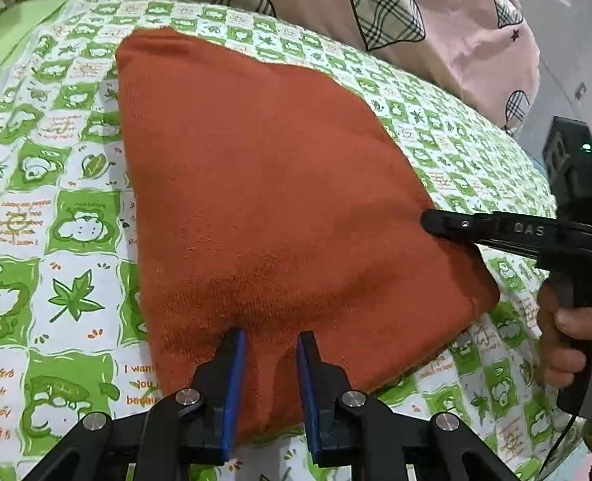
How far back from the lens is the spot at pixel (384, 136)? Tell me briefly.
It's roughly 0.268 m from the lens.
What's the camera's distance to the folded orange knit garment at (267, 202)? Tell me briefly.
Close to 0.157 m.
Am I right that the green-and-white patterned bedspread at (5, 243) is closer to the camera than the spot at pixel (354, 112), or not?
Yes
Tell me: the spot at pixel (317, 126) or the spot at pixel (210, 178), which is nearer the camera? Tell me briefly.
The spot at pixel (210, 178) is the nearer one.
Okay, the spot at pixel (507, 80) versus the spot at pixel (377, 247): which one's closer to the camera? Tell me briefly.
The spot at pixel (377, 247), by the look of it.
Find the distance between the folded orange knit garment at (267, 202) and the green-and-white patterned bedspread at (5, 243). Tell me briefly.
Around 0.143 m, point to point.
What distance is the spot at pixel (474, 305) from the camera at? Tell me briefly.
Looks like 0.192 m.
